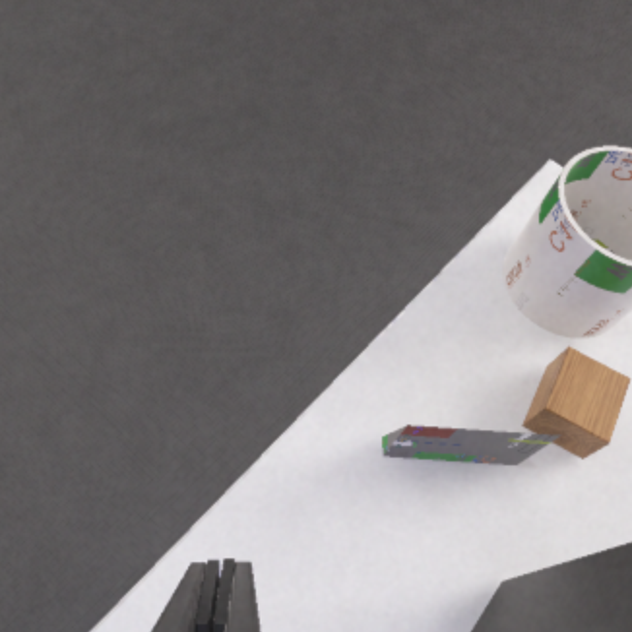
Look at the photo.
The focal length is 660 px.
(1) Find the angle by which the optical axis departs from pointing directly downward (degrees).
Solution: 29
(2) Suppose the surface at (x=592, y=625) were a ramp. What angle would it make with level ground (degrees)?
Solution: 90
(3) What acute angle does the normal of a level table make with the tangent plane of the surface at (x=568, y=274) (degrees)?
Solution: 0
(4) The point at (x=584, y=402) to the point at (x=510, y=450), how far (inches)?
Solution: 2.0
